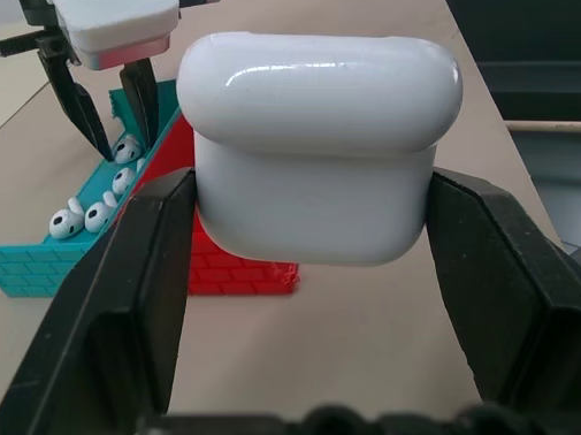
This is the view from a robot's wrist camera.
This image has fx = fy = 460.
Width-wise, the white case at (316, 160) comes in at 4.8 cm.
